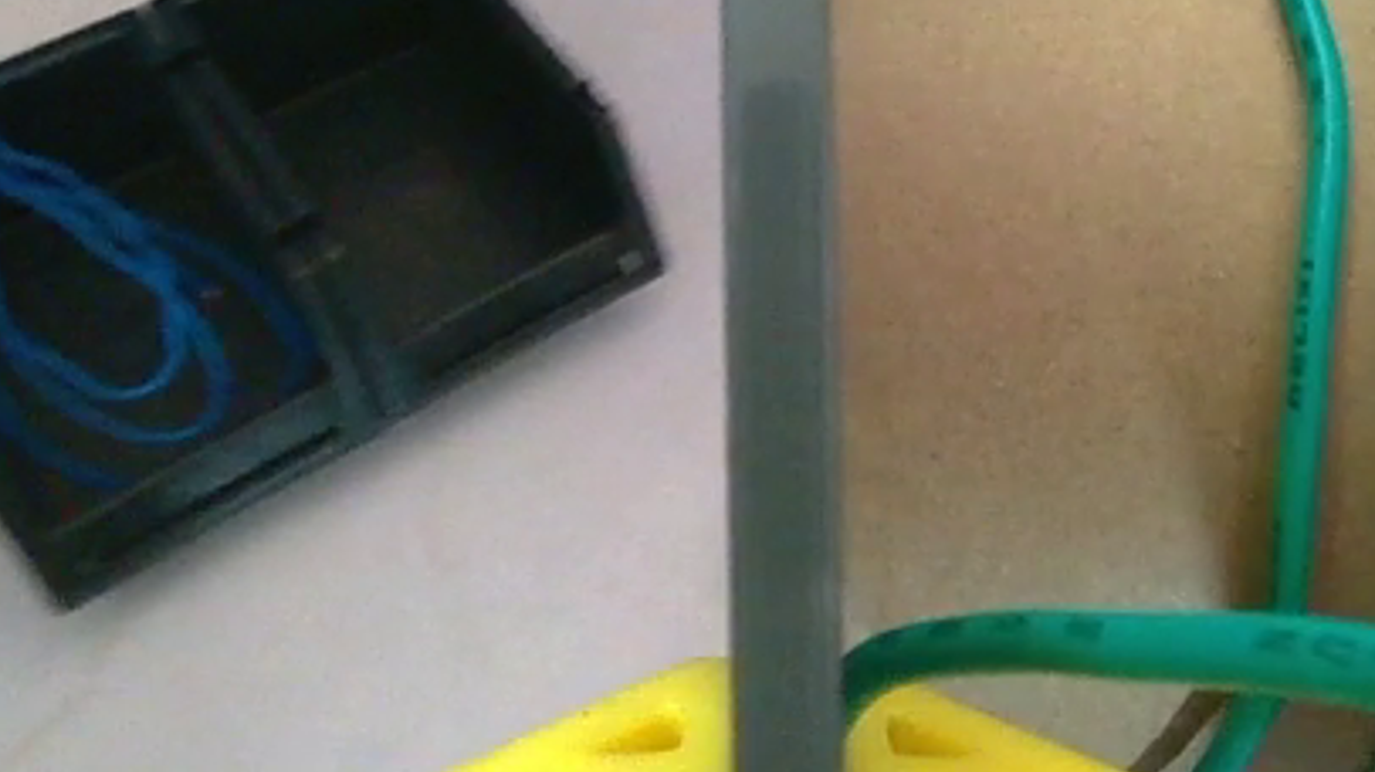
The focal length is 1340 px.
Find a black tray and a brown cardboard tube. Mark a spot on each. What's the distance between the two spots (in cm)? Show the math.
Black tray: pixel (340, 106), depth ≈ 57.4 cm
Brown cardboard tube: pixel (1061, 66), depth ≈ 9.9 cm
Offset across the image ≈ 21.2 cm
Depth offset = 57.4 − 9.9 = 47.5 cm
Distance = √(offset across the image² + depth offset²) = √(21.2² + 47.5²) = 52.0 cm
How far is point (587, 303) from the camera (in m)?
0.509
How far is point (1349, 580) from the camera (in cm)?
9.7
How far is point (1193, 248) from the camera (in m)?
0.097
